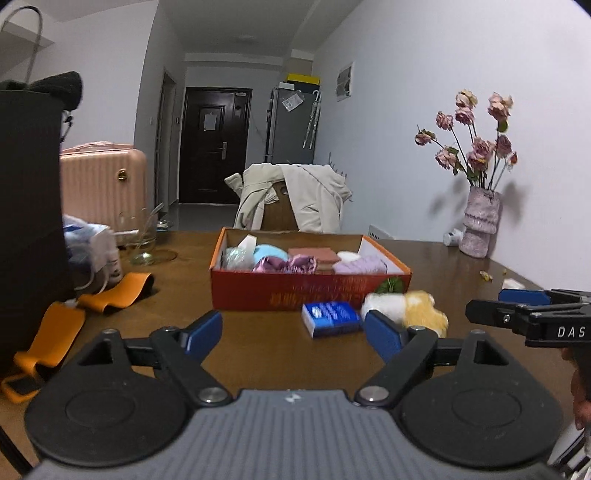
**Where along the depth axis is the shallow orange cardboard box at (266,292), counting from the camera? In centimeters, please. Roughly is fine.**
41 cm.

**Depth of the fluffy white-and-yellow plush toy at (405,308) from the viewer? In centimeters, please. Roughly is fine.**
38 cm.

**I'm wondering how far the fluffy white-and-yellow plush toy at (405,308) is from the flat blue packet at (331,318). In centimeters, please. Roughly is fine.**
11 cm.

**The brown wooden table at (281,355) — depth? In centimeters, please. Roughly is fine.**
33 cm.

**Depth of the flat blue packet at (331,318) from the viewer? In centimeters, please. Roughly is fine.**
38 cm.

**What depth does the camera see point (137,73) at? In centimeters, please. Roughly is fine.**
203 cm.

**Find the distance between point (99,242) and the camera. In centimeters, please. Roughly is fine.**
44 cm.

